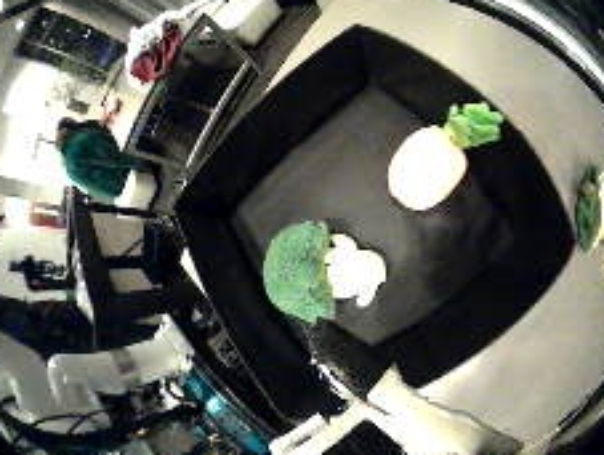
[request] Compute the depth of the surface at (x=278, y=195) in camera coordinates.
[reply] Estimated at 36.4 centimeters.
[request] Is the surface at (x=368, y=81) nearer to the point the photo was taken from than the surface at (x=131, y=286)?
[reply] yes
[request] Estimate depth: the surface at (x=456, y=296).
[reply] Looks like 23.5 centimeters.
